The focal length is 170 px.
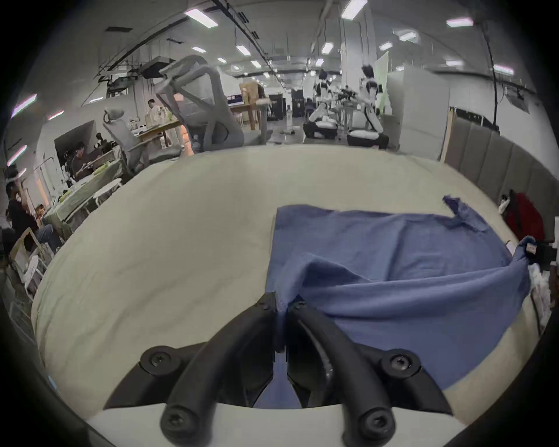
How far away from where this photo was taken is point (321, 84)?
241.5cm

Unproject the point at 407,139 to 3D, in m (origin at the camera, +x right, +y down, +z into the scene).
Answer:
(2.219, -1.479, 2.092)

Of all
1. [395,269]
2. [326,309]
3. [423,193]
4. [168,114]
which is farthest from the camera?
[168,114]

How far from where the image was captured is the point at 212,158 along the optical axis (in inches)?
27.42

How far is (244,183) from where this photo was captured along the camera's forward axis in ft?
1.451

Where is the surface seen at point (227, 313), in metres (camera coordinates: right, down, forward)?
(-0.061, 0.105, 0.170)

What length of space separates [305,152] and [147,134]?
79.23 inches

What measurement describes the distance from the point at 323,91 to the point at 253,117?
2.146 m

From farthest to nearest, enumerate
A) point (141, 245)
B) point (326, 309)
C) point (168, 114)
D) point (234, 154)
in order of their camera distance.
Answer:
1. point (168, 114)
2. point (234, 154)
3. point (141, 245)
4. point (326, 309)

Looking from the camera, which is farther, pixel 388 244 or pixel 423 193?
pixel 423 193

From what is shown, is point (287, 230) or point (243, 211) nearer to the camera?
point (287, 230)

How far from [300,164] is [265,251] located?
395 mm

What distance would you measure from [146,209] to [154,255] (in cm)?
23.1

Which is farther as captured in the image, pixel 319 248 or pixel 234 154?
pixel 234 154

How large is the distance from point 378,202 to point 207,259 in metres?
0.370

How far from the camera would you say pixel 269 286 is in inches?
7.70

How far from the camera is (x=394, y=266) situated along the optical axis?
0.648 ft

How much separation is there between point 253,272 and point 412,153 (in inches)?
134.00

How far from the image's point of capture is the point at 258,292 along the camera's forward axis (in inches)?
7.56

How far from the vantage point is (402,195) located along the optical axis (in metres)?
0.363

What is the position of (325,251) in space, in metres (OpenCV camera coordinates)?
(0.065, 0.040, 0.230)

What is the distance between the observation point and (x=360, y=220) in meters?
0.280

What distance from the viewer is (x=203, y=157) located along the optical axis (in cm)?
73.1
